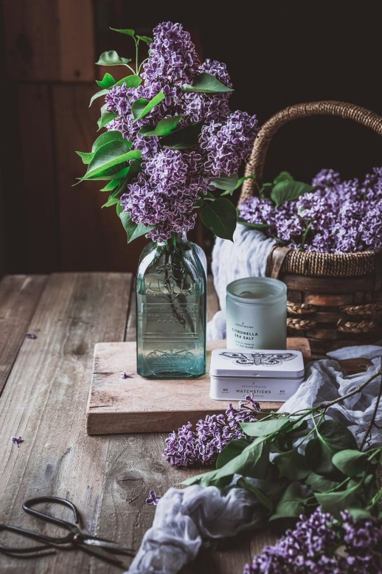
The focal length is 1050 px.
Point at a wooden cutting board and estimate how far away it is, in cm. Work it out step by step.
Pixel: (151, 393)
Endpoints: (88, 400), (310, 356)
Apparent size = √((310 − 88)² + (400 − 356)²) = 226 px
True size ≈ 28.8 cm
Distance from the camera = focal length × true size / apparent size = 1050 × 28.8 / 226 = 133.8 cm
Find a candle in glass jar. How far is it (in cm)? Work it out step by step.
Pixel: (256, 314)
Endpoints: (256, 348), (257, 277)
Apparent size = √((257 − 256)² + (348 − 277)²) = 71 px
True size ≈ 9.5 cm
Distance from the camera = focal length × true size / apparent size = 1050 × 9.5 / 71 = 140.5 cm
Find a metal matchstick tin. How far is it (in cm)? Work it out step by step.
Pixel: (255, 374)
Endpoints: (210, 375), (304, 372)
Apparent size = √((304 − 210)² + (375 − 372)²) = 94 px
True size ≈ 11.9 cm
Distance from the camera = focal length × true size / apparent size = 1050 × 11.9 / 94 = 132.9 cm
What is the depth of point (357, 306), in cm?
147.2
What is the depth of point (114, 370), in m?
1.407
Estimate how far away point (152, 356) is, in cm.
138.2
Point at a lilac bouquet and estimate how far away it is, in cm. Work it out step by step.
Pixel: (169, 138)
Endpoints: (161, 23), (176, 232)
Apparent size = √((176 − 161)² + (232 − 23)²) = 210 px
True size ≈ 25.1 cm
Distance from the camera = focal length × true size / apparent size = 1050 × 25.1 / 210 = 125.5 cm
